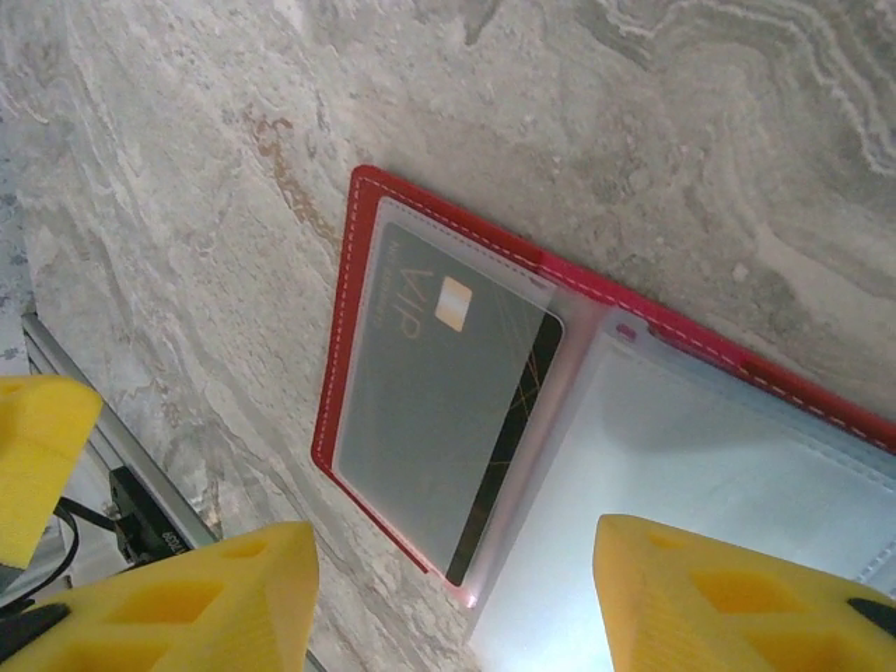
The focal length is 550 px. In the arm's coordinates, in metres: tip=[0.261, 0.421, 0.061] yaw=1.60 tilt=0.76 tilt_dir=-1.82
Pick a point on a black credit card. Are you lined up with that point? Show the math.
Black credit card: pixel (455, 350)
Spot straight below the gripper: (559, 472)
Offset right in the picture ≈ -0.030 m
Offset up in the picture ≈ 0.022 m
Picture right, in the arm's axes = (cos(yaw), sin(yaw)) = (cos(1.60), sin(1.60)) = (-0.029, 1.000)
Picture up, in the arm's axes = (-sin(yaw), cos(yaw)) = (-1.000, -0.029)
Move = offset right · picture right + offset up · picture up = -0.030 · (-0.029, 1.000) + 0.022 · (-1.000, -0.029) = (-0.021, -0.031) m
Goal = tip + move = (0.261, 0.421) + (-0.021, -0.031) = (0.240, 0.390) m
Distance to move = √((-0.021)² + (-0.031)²) = 0.037 m
Lined up (within 0.02 m)? 0.037 ≥ 0.02, so no
